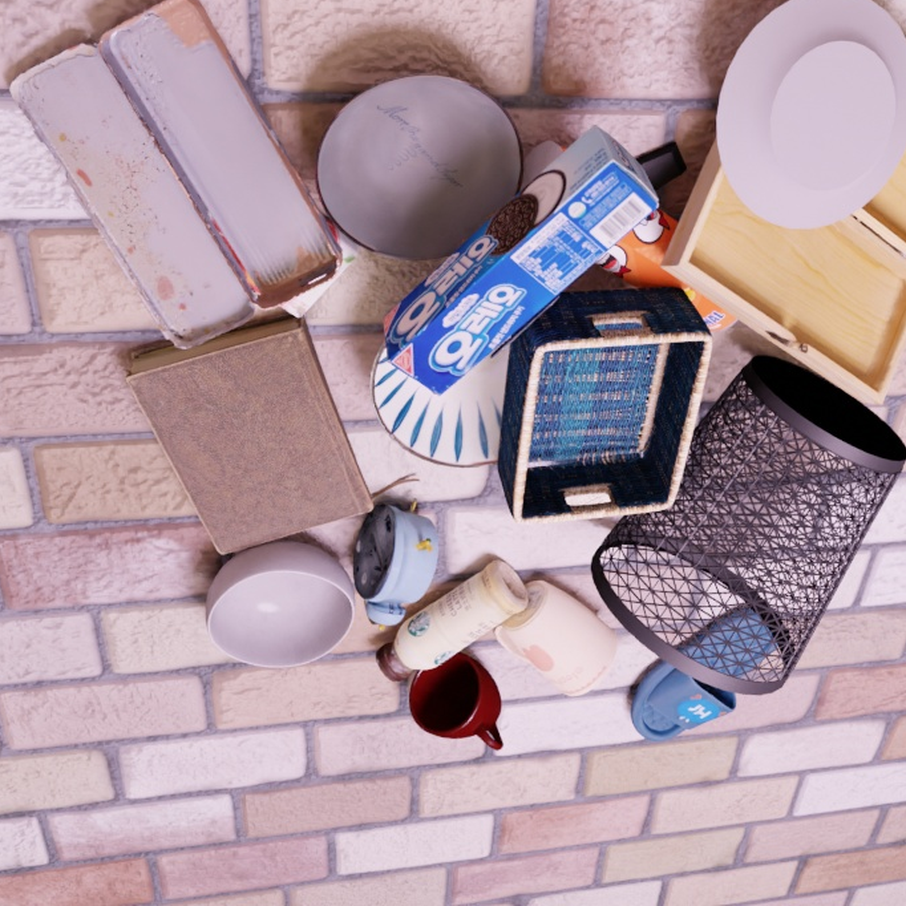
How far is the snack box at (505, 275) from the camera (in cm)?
88.9
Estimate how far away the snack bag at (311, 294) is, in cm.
92.7
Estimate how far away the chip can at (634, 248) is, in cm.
96.9
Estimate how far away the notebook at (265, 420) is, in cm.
104.2
